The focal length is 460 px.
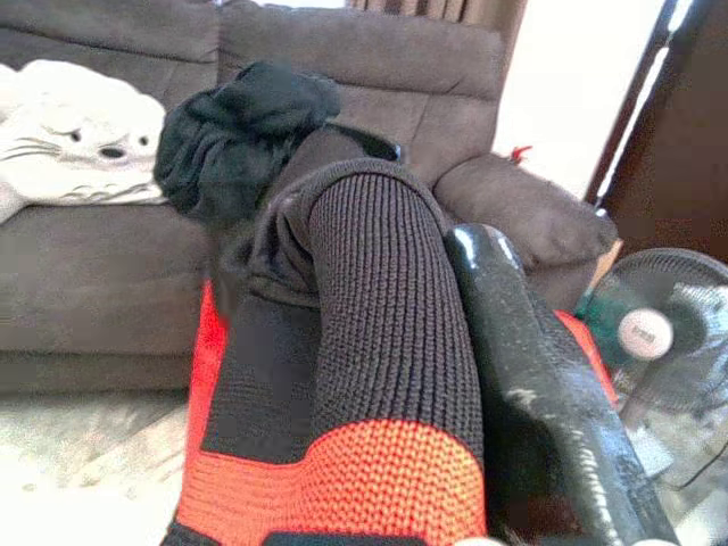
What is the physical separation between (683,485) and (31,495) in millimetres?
1447

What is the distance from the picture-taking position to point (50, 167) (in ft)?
2.826

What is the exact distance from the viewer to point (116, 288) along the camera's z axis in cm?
85.5

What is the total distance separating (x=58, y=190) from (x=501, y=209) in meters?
0.970

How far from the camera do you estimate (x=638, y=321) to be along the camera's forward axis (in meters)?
0.981

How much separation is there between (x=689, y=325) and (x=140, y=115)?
121.9cm

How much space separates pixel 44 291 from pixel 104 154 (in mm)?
281

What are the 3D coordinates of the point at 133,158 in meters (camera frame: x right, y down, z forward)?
(-0.462, -0.219, 0.931)

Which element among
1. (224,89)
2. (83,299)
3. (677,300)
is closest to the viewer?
(224,89)

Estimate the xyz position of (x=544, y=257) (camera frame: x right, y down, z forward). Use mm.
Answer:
(409, -22, 1048)

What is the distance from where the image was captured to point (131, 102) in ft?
3.053

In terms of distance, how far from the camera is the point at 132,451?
0.984 meters

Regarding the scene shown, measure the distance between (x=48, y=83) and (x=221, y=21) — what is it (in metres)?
0.505

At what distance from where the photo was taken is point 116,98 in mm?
917

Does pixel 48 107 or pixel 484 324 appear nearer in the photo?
pixel 484 324

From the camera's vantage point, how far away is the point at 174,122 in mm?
538

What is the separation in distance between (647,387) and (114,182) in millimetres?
1270

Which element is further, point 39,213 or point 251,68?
point 39,213

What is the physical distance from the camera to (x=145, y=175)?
37.68 inches

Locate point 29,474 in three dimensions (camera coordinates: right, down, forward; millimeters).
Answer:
(-650, 404, 901)

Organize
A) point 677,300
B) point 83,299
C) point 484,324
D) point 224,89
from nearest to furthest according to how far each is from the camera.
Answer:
point 484,324
point 224,89
point 83,299
point 677,300

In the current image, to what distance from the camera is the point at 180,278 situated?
88.8 cm

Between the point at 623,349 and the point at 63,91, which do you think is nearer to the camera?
the point at 63,91
